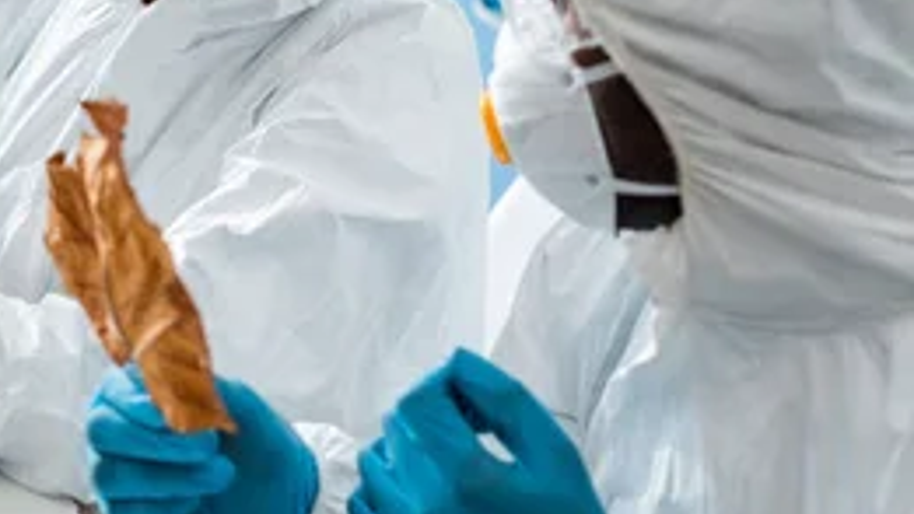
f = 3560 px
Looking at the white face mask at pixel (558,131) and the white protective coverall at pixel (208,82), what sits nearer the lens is the white face mask.
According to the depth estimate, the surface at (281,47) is 7.2 feet from the camera.
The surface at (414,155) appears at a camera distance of 6.8 feet.
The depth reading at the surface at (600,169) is 6.0 feet.
